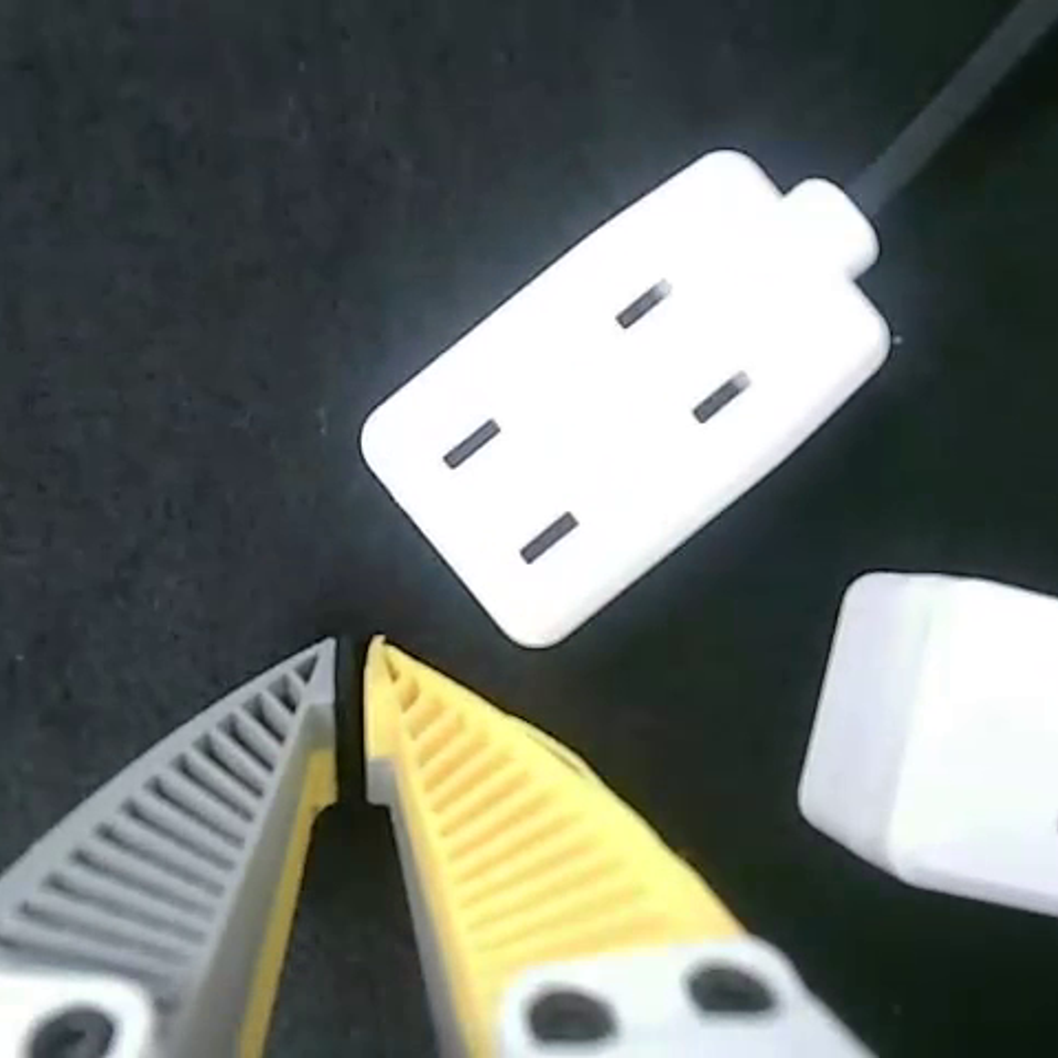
How long is the flat white two-outlet socket block please? Measure in cm.
I make the flat white two-outlet socket block about 5.5 cm.

Can you estimate how wide the flat white two-outlet socket block actually is? Measure in cm.
Close to 2.9 cm.

Guess how far the flat white two-outlet socket block is from the lens. Measure in cm.
About 9.7 cm from the camera.

